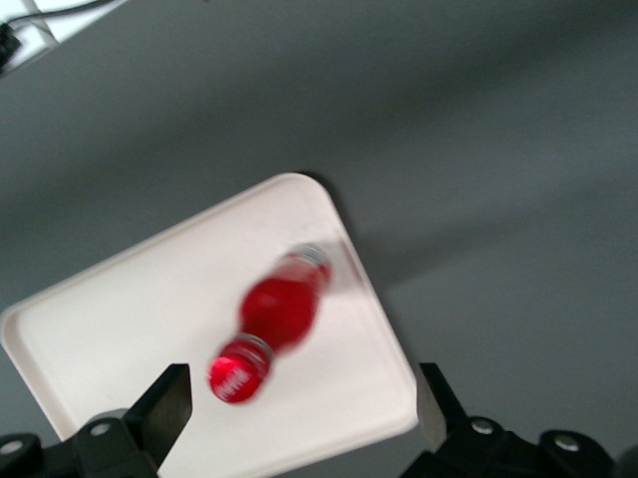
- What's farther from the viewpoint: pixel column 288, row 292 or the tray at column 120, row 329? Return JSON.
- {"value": "tray at column 120, row 329"}
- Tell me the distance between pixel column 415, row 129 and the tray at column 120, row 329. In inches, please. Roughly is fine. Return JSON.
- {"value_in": 13}
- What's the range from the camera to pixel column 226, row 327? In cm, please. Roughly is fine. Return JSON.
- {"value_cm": 37}
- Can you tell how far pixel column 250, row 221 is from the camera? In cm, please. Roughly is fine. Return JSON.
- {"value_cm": 35}
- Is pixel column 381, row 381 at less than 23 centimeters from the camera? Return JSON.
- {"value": false}
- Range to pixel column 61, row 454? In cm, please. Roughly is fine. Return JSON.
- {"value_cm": 9}
